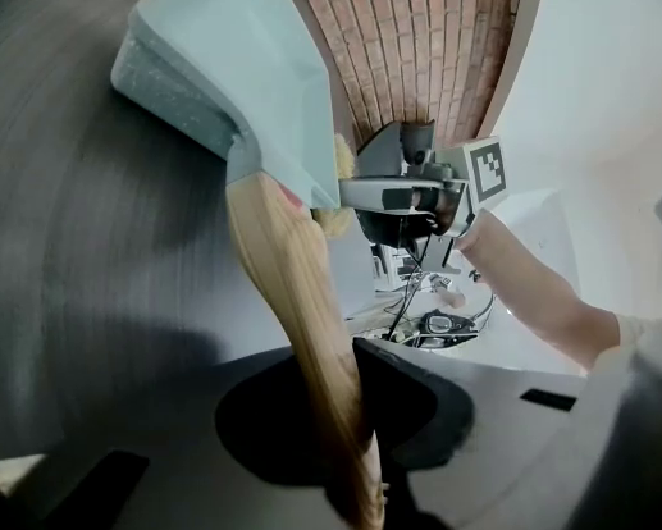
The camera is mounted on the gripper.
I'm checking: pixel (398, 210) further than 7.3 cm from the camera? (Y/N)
Y
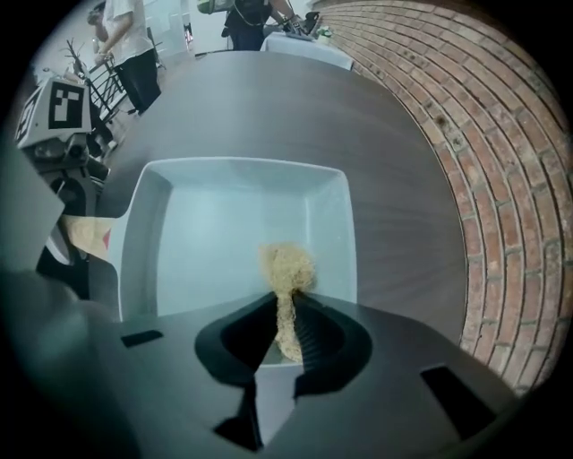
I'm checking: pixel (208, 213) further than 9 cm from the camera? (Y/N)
Y
